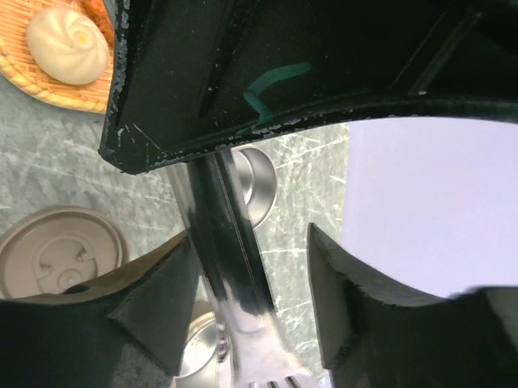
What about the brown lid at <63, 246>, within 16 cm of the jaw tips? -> Nope
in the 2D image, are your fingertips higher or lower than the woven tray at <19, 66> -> Lower
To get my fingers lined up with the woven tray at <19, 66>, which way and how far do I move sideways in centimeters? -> 18.9 to the left
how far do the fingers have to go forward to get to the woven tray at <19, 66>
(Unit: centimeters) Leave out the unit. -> 15.1
